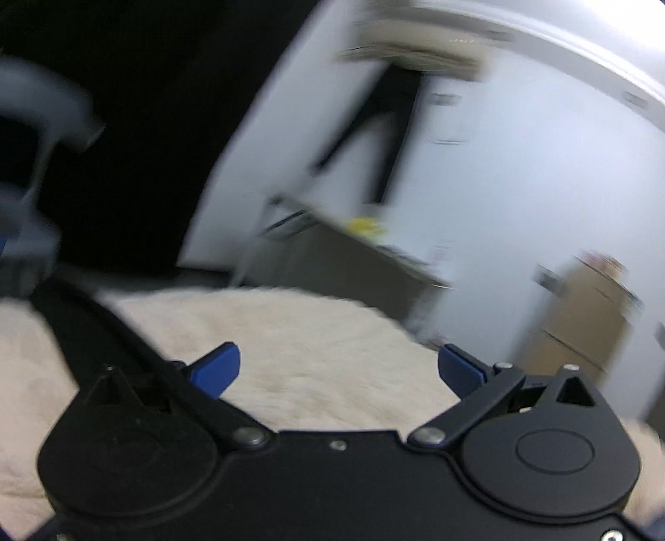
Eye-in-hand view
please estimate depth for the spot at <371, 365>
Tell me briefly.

Seen from the camera, the spot at <371, 365> lies at a depth of 1.7ft.

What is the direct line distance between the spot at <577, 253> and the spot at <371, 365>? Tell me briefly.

As the crow flies, the spot at <577, 253> to the spot at <371, 365> is 4.8ft.

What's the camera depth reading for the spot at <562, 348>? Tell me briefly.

Relative to the camera, the spot at <562, 348> sits at a depth of 3.2ft.

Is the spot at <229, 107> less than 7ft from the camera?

Yes.

